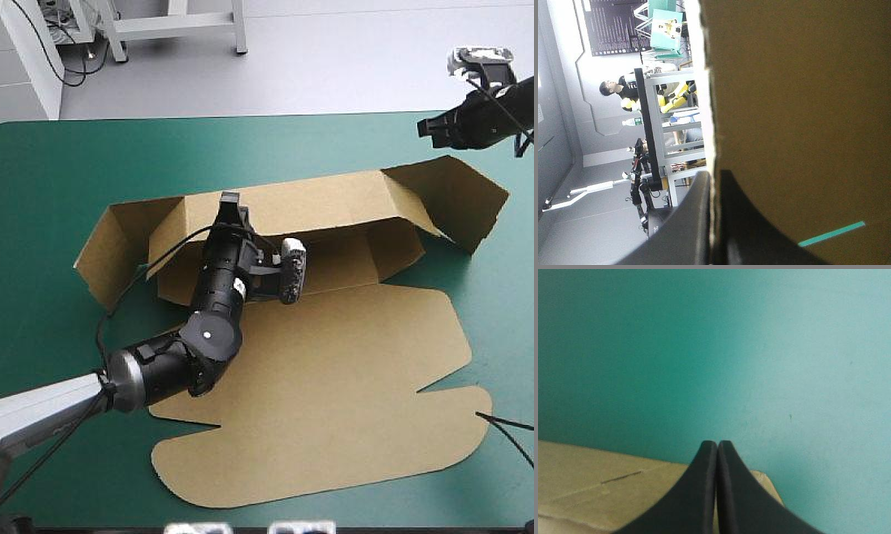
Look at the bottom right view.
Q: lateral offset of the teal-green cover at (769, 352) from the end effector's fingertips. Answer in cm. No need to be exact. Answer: 6 right
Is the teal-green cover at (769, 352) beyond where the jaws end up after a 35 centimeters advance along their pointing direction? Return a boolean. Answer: false
